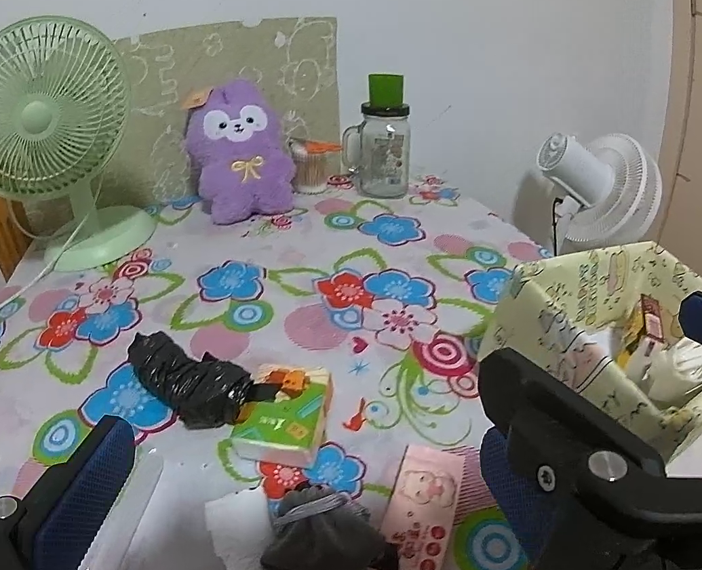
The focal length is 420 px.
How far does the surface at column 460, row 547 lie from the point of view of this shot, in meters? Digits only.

0.202

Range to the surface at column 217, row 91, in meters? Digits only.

0.555

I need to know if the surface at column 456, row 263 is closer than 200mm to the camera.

Nope

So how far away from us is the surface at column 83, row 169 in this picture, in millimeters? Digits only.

388

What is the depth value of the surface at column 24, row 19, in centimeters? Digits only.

25.9

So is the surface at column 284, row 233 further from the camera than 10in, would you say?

Yep

